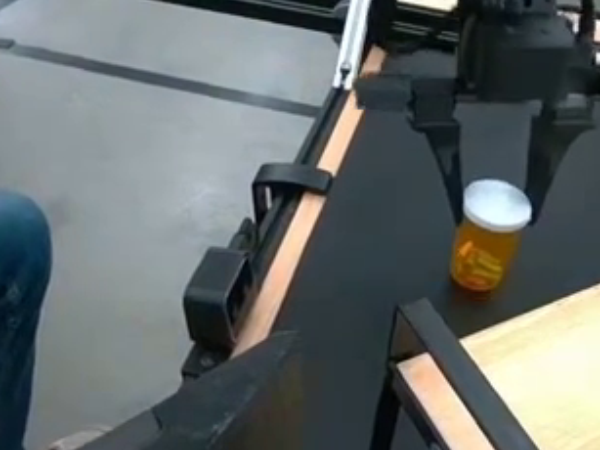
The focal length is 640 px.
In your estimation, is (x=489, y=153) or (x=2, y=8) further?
(x=2, y=8)

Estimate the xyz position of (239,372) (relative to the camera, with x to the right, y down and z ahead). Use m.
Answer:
(-0.008, 0.020, 0.088)

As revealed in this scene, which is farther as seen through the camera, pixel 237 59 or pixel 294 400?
pixel 237 59

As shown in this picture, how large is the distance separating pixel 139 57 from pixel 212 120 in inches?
19.20

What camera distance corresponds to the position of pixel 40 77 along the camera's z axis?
229.5 centimetres

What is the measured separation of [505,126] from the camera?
596 mm

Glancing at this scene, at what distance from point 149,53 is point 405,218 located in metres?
2.122

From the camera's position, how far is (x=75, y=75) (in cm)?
230.1

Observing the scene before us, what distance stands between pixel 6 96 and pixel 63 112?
0.208m

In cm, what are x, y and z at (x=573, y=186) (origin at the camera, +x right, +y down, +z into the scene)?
(24.2, -3.4, 53.0)

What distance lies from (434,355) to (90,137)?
1.980 metres

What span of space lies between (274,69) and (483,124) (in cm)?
185.5

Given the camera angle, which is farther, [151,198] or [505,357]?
[151,198]

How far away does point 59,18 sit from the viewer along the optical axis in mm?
2619

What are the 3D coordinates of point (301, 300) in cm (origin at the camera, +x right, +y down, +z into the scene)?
(0.3, 5.2, 43.7)

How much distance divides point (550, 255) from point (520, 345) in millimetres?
265

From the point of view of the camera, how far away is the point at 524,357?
0.740 feet

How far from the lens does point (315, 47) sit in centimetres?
250.0

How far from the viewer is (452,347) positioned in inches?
7.42

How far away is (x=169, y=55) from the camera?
242.2 cm

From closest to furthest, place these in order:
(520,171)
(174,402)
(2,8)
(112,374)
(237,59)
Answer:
(174,402) → (520,171) → (112,374) → (237,59) → (2,8)

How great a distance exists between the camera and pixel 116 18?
8.646 ft

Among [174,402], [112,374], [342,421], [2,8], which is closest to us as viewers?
[174,402]
